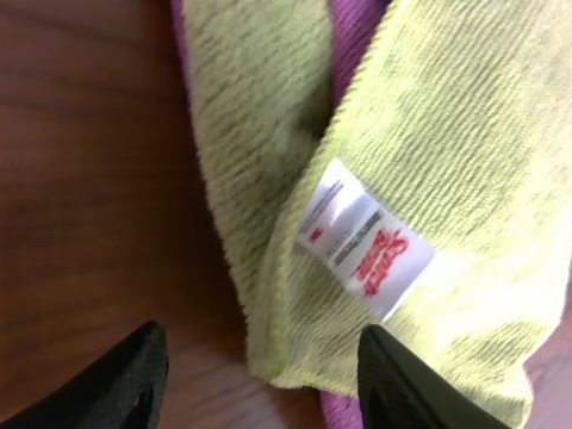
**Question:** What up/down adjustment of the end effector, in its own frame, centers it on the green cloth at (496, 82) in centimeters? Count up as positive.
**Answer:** +6

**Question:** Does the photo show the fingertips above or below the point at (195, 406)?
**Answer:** above

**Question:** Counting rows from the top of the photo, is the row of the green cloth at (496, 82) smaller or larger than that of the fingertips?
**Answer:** smaller

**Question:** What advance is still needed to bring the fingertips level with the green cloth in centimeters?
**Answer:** 4

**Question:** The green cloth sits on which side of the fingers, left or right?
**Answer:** right

